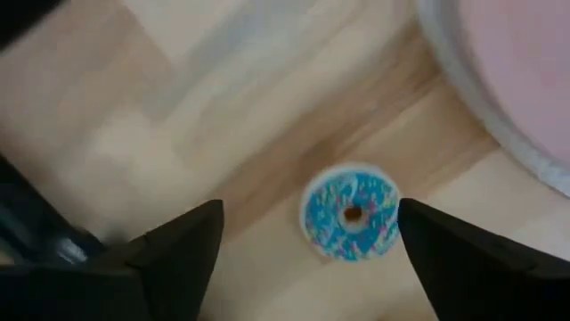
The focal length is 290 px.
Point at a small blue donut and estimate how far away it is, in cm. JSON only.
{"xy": [353, 235], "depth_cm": 13.9}
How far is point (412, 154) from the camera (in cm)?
13.7
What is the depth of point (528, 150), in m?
0.129
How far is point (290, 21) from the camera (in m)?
0.125
